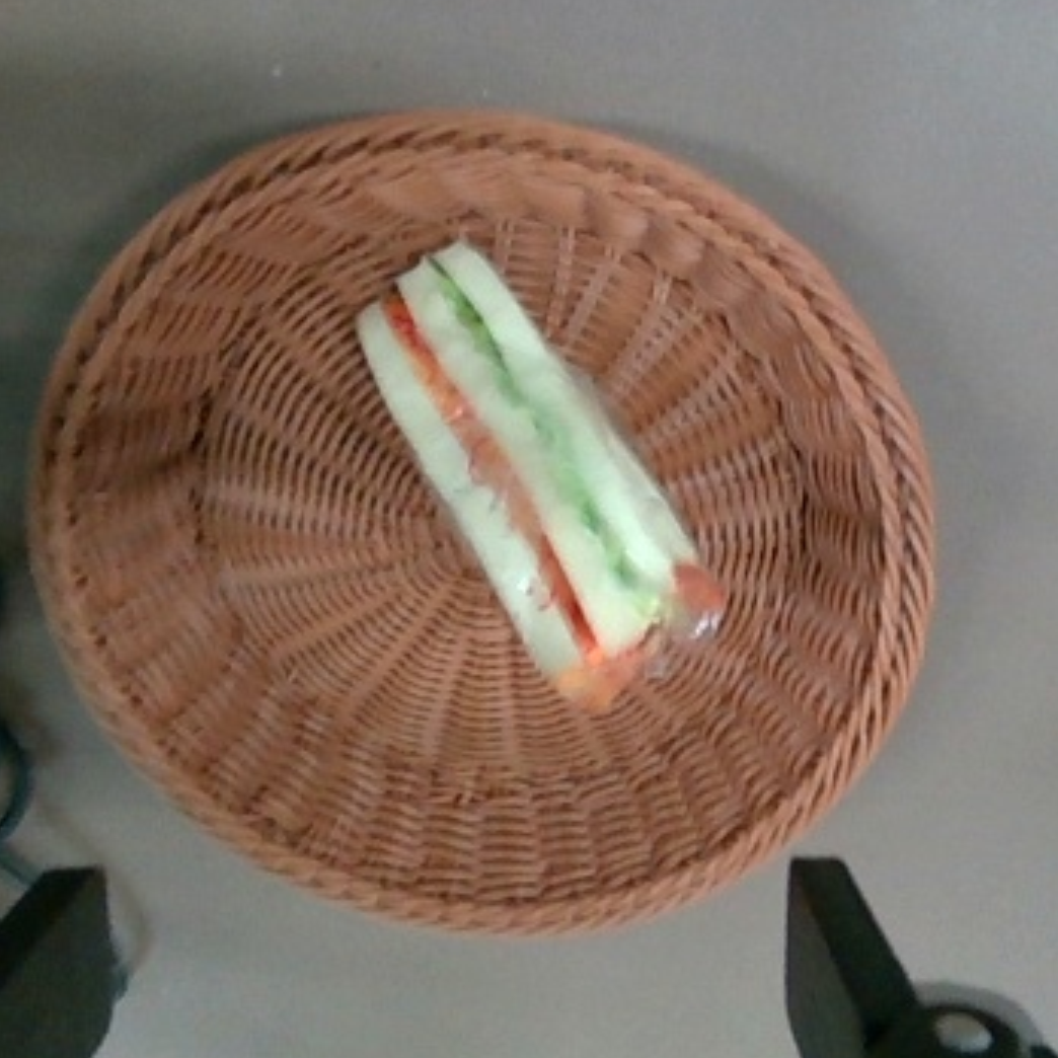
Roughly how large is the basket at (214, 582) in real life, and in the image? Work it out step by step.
True span ≈ 29.3 cm
Opposite edges: (31, 522), (934, 522)
Apparent span = 934 − 31 = 903 px
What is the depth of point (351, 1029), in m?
0.527
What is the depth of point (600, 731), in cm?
44.3
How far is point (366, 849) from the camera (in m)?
0.437
